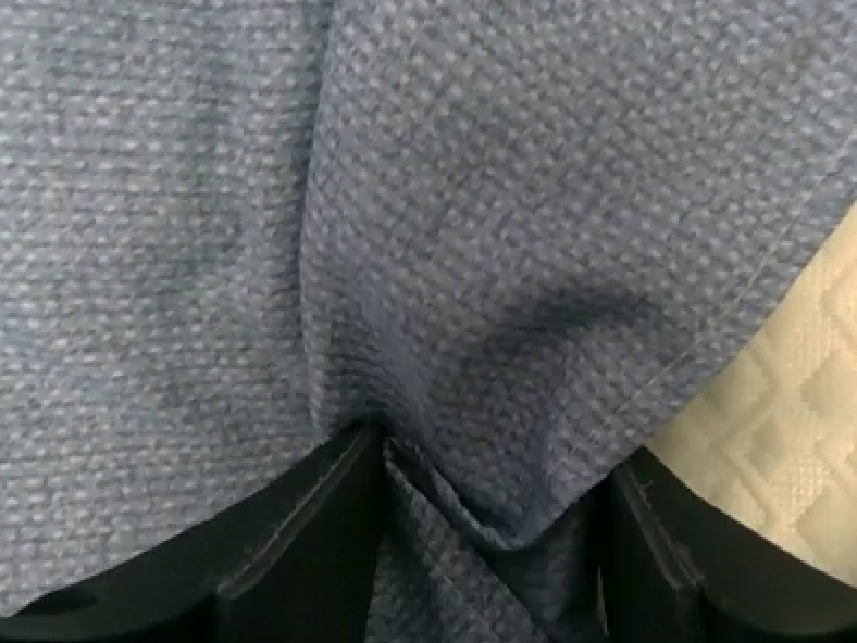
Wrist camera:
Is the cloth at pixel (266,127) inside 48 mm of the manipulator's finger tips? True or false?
False

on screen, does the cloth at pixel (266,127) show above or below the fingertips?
Above

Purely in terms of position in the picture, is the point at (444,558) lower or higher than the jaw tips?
Lower

